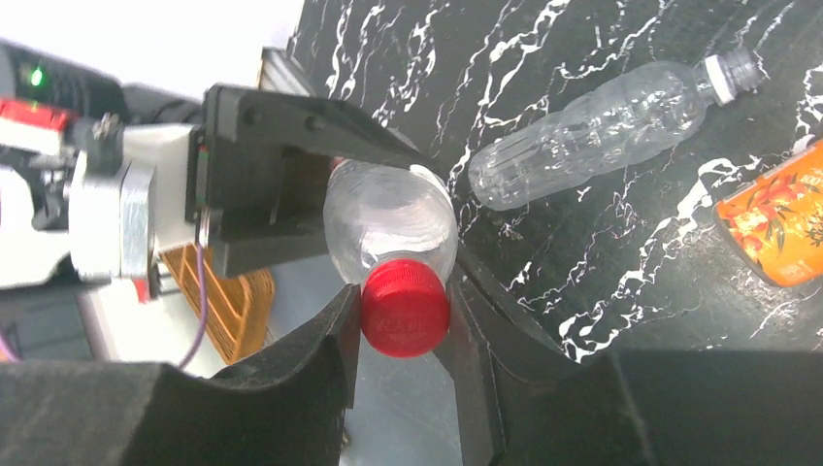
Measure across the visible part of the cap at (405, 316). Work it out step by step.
Physical size ≈ 3.4 cm
Edge pixels: (405, 259), (405, 357)
Apparent size = 357 − 259 = 98 px
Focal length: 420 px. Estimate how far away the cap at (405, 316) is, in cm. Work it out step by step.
Distance from the camera = focal length × physical size ÷ apparent size = 420 × 3.4 ÷ 98 = 14.6 cm
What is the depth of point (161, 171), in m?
0.190
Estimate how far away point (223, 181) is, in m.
0.211
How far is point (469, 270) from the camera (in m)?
0.481
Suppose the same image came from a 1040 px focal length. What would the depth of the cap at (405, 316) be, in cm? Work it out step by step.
Distance from the camera = focal length × physical size ÷ apparent size = 1040 × 3.4 ÷ 98 = 36.1 cm
